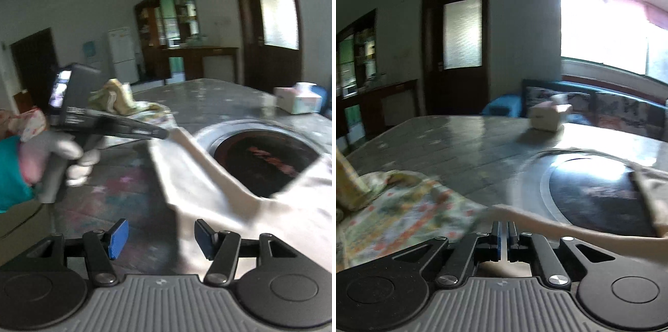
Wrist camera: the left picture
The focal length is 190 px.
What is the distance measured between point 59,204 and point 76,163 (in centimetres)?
8.6

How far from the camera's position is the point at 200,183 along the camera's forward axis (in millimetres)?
258

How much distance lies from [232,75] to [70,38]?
339.2cm

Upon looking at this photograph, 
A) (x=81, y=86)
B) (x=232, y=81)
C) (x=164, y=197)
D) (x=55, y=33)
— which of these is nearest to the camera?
(x=81, y=86)

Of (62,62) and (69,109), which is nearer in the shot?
(69,109)

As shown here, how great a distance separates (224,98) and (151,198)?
43.2 centimetres

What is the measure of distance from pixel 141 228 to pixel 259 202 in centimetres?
13.8

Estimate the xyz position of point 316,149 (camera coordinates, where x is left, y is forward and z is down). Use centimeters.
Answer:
(-29.7, 28.7, -3.7)

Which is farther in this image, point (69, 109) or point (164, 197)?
point (164, 197)

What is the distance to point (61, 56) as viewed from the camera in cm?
315.5

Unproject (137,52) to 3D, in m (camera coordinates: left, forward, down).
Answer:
(0.622, 3.708, -2.569)

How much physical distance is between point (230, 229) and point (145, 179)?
0.14 meters

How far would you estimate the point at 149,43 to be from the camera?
348.8 centimetres

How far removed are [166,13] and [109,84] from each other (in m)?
4.04

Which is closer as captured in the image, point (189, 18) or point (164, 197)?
point (164, 197)

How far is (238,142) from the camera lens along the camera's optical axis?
33.4 cm

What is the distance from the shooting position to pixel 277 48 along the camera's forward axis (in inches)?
64.12

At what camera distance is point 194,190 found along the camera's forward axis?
247mm

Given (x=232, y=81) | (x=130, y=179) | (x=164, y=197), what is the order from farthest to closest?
(x=232, y=81), (x=130, y=179), (x=164, y=197)

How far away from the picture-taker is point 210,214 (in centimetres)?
20.0

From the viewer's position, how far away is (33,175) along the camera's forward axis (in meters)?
0.20

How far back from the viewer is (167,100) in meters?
0.57

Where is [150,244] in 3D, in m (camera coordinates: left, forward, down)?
(0.016, 0.191, 0.083)
